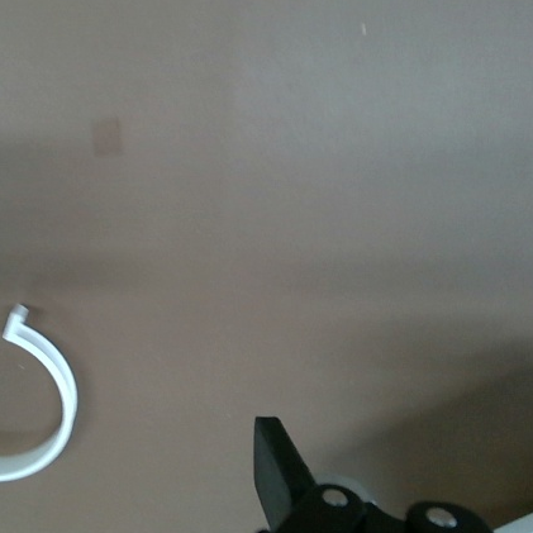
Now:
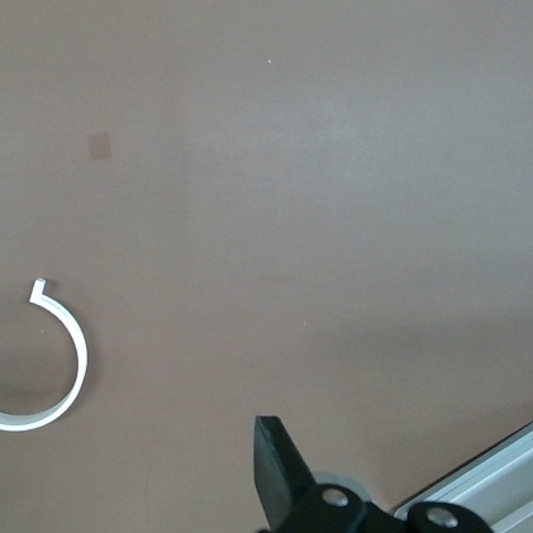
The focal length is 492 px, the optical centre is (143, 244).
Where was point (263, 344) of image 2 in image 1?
[298, 399]
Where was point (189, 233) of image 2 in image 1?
[219, 260]
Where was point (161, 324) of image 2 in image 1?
[172, 368]
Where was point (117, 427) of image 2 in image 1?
[109, 475]
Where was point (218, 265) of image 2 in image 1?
[253, 302]
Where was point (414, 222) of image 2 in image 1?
[521, 264]
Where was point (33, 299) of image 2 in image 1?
[8, 336]
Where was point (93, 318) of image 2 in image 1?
[84, 352]
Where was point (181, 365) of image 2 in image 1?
[193, 415]
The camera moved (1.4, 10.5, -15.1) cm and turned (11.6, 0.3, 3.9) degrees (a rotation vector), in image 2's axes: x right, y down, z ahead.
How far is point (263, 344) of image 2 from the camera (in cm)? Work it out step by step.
Same point in image 1: (298, 399)
Lens distortion: small
Corrected for the turn = (298, 399) rotated by (-11.6, -0.3, -3.9) degrees = (323, 505)
Shift in y = 505 - 344 = 161 px
Pixels from centre = 505 - 244 = 261 px
Depth = (focal length * move down - pixels from centre * move ahead) / shift = (492 * 10.5 - 261 * (-15.1)) / 161 = (5166 - (-3941.1)) / 161 = 9107.1 / 161 = 56.6 cm
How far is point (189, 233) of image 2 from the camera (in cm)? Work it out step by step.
Same point in image 1: (219, 260)
Lens distortion: small
Corrected for the turn = (219, 260) rotated by (-11.6, -0.3, -3.9) degrees = (223, 356)
Shift in y = 356 - 233 = 123 px
Pixels from centre = 356 - 244 = 112 px
Depth = (focal length * move down - pixels from centre * move ahead) / shift = (492 * 10.5 - 112 * (-15.1)) / 123 = (5166 - (-1691.2)) / 123 = 6857.2 / 123 = 55.7 cm
